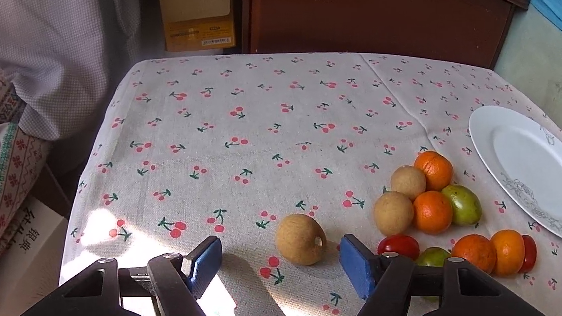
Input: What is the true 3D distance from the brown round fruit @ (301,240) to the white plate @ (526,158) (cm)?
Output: 28.0 cm
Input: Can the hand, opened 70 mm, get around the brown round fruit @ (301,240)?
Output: Yep
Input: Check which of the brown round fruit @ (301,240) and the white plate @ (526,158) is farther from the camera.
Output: The white plate
